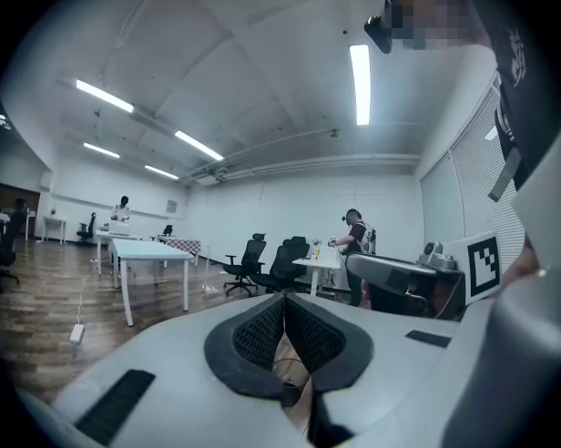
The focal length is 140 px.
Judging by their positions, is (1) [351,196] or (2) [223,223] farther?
(2) [223,223]

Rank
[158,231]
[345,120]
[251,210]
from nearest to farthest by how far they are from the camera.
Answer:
[345,120] → [251,210] → [158,231]

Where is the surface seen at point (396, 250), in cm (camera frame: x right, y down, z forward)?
(229.9, 52.5, 220.4)

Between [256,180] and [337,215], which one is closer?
[337,215]

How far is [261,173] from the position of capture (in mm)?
3547

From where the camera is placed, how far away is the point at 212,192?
5061 mm

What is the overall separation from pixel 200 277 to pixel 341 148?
176.63 inches

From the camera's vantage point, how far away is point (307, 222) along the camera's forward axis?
3175 millimetres

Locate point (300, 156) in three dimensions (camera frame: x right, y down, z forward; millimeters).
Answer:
(522, -1837, 3473)

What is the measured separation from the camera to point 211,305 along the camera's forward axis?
66.11 inches

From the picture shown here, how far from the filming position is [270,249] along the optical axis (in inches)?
137.31

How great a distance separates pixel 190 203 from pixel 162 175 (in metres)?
1.76

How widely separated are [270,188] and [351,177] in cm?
214.7

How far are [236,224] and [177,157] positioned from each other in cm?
330.1

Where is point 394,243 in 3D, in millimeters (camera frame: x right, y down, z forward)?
(2271, 382, 2241)

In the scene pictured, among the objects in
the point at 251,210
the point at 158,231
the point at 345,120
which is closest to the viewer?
the point at 345,120

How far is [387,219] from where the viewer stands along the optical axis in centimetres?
238.3

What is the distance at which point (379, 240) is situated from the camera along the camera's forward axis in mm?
2398

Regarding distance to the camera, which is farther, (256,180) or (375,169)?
(256,180)

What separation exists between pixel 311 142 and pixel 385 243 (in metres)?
2.83

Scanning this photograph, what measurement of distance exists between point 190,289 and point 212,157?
12.566 feet

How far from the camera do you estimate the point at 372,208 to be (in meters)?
2.56

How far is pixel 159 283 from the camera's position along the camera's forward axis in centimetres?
192.0
